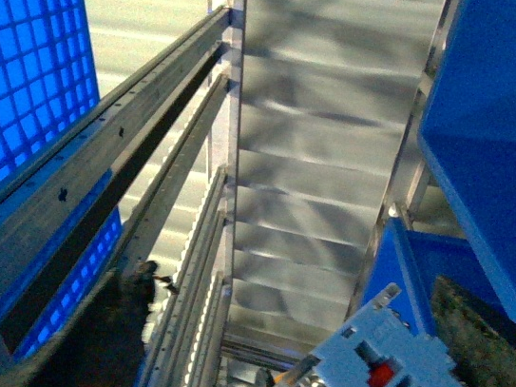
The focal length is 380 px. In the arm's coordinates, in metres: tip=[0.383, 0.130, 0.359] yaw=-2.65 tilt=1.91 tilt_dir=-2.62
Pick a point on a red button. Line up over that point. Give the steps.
Red button: at (383, 380)
Spot straight below the gripper: (382, 308)
Error right in the image: about -0.019 m
Error up in the image: about 0.002 m
Image right, in the arm's axes = (cos(yaw), sin(yaw)) = (cos(-2.65), sin(-2.65)) = (-0.882, -0.472)
Image up, in the arm's axes = (-sin(yaw), cos(yaw)) = (0.472, -0.882)
Move = error right * image right + error up * image up = -0.019 * (-0.882, -0.472) + 0.002 * (0.472, -0.882) = (0.018, 0.007) m
New position = tip + move = (0.383, 0.130) + (0.018, 0.007) = (0.401, 0.137) m
Length of the move = sqrt(0.018^2 + 0.007^2) = 0.019 m
Lined up before the move (within 0.02 m)? 0.019 < 0.02, so yes
